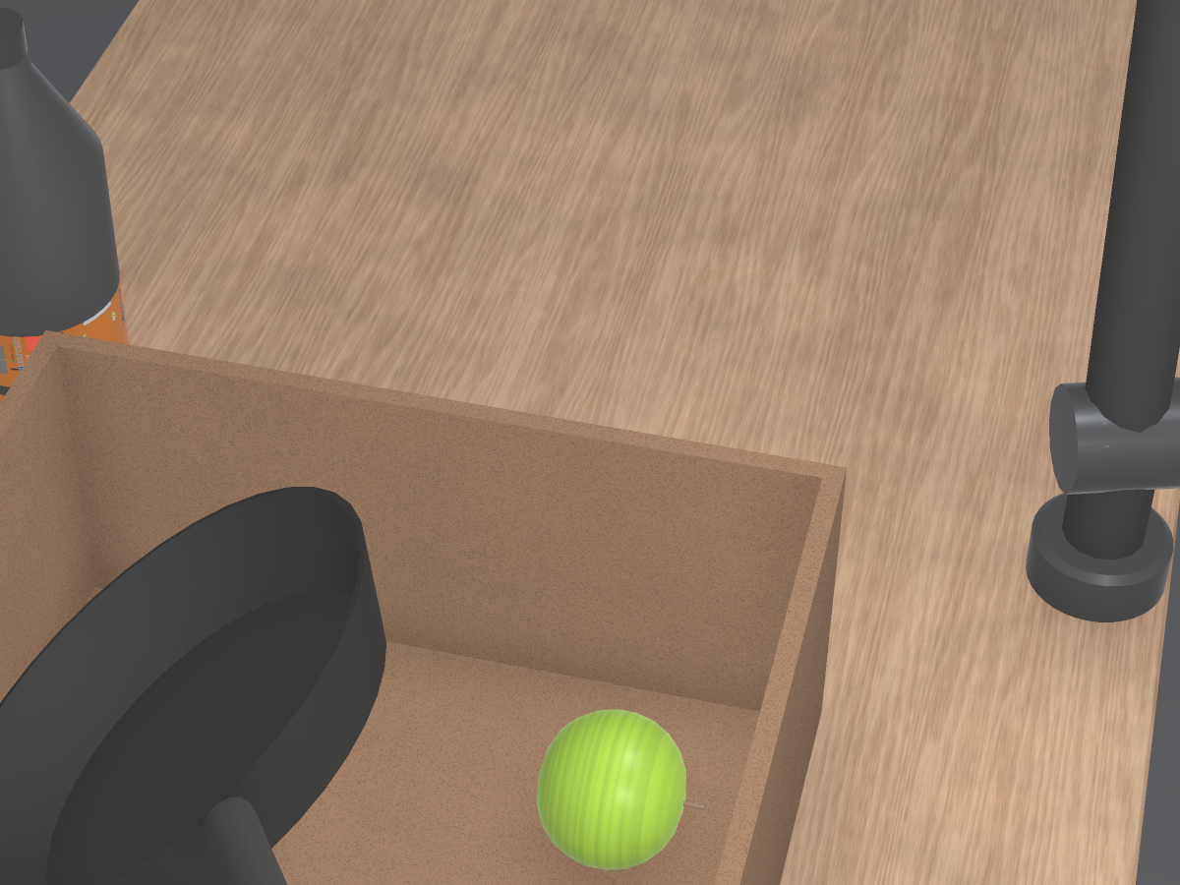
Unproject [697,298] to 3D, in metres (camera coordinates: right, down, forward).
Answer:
(0.065, -0.087, 1.615)

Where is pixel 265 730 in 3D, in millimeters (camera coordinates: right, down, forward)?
(-140, 124, 1158)

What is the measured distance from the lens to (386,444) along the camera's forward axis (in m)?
1.30

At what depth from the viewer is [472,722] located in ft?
4.45

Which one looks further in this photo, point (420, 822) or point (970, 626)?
point (970, 626)

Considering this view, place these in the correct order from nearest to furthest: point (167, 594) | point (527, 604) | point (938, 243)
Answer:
point (167, 594) → point (527, 604) → point (938, 243)

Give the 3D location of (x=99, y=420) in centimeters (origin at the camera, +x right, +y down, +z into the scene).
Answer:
(-24.5, -1.1, 133.9)

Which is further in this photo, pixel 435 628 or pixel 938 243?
pixel 938 243

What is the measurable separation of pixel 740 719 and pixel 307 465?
10.01 inches

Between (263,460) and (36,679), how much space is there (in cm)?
16.1

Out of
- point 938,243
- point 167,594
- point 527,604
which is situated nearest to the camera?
point 167,594

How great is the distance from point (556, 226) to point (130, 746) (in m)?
0.55

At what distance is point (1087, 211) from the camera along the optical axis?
168.3cm

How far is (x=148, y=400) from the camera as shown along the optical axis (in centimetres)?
132.2

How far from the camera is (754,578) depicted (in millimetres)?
1302

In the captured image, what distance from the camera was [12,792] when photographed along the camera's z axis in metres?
1.22

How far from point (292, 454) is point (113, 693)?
0.496 feet

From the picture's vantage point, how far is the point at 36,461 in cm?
131.2

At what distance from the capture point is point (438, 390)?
154.9 centimetres

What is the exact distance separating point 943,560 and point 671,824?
27.4cm

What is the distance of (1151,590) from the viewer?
1407 mm

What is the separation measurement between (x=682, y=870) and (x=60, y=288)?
0.42m
